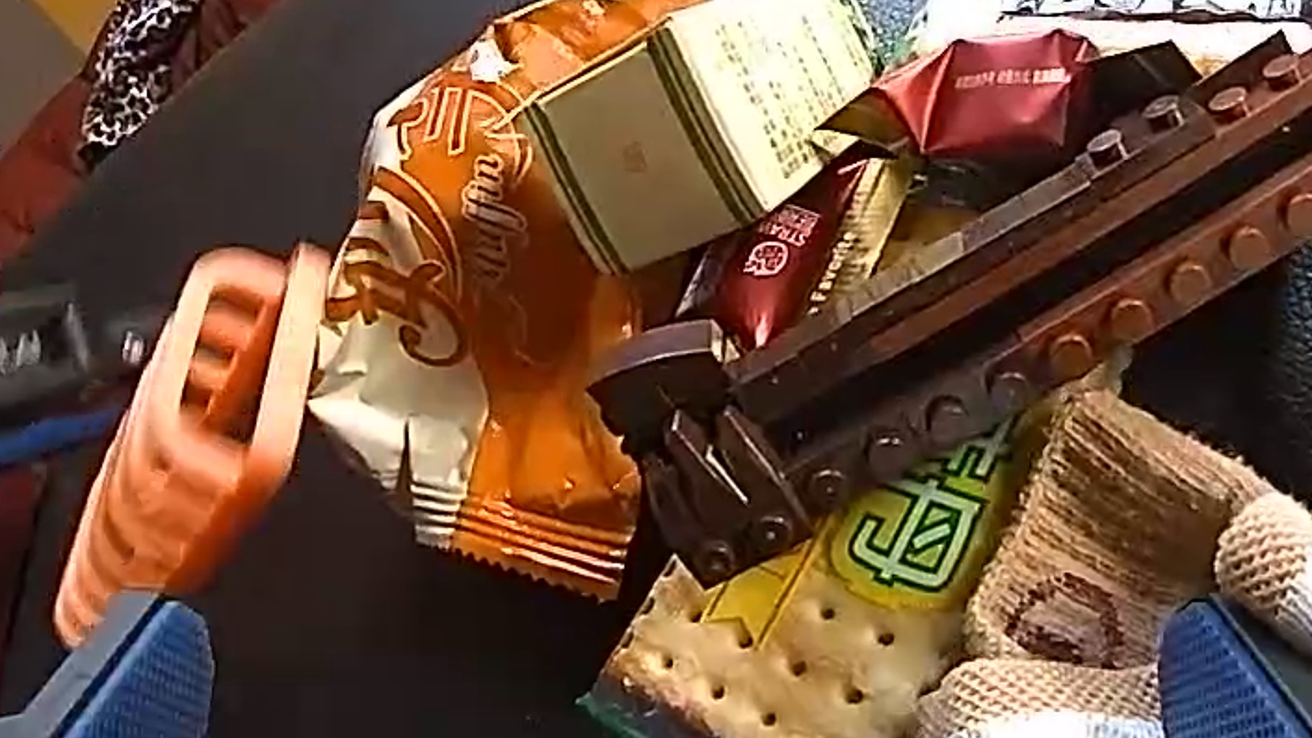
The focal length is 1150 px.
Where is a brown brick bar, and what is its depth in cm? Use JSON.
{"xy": [1246, 205], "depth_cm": 11.8}
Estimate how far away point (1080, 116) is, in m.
0.141
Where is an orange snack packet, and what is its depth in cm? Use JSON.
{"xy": [484, 372], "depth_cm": 20.3}
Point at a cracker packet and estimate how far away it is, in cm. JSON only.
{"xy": [800, 688], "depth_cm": 13.6}
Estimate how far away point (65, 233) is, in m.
0.524
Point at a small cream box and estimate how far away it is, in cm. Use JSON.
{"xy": [707, 121], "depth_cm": 15.4}
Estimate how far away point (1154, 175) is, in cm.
12.3
